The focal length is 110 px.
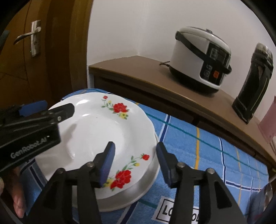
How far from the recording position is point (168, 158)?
85 mm

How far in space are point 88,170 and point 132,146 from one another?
0.082 m

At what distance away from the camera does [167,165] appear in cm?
7.6

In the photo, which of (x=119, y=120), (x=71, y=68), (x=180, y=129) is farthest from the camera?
(x=71, y=68)

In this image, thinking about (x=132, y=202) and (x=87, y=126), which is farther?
(x=87, y=126)

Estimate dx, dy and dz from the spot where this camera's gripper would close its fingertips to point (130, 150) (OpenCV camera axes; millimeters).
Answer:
(-7, 7, 8)

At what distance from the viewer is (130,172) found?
10.3 cm

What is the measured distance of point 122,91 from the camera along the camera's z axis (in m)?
0.305

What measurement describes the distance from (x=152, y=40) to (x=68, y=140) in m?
0.641

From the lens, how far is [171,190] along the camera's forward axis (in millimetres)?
115

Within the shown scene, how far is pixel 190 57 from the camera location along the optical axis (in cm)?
22.9

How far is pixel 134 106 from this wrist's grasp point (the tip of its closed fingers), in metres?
0.077

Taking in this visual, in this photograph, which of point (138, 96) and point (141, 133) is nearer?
point (141, 133)

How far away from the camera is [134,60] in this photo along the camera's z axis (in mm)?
431

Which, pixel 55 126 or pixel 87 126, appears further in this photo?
pixel 87 126

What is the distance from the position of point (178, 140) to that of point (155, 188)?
101mm

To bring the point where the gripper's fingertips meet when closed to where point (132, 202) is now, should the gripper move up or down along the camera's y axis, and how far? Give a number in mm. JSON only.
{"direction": "down", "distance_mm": 64}

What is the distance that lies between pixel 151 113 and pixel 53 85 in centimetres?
41.4

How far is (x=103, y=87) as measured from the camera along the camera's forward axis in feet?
1.077

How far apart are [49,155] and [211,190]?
0.176 meters

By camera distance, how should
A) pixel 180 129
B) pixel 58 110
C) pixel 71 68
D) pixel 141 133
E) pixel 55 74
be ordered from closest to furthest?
pixel 58 110 < pixel 141 133 < pixel 180 129 < pixel 71 68 < pixel 55 74

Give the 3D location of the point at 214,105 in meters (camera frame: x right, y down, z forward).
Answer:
(0.231, -0.035, 0.242)

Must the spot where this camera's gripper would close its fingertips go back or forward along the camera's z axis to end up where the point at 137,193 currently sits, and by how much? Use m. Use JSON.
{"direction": "back", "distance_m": 0.025}

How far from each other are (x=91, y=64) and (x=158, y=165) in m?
0.356

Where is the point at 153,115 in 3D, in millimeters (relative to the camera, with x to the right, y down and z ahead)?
(42, -4, 227)

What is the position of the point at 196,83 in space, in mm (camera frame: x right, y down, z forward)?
(180, -100, 262)

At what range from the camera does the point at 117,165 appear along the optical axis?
119 mm
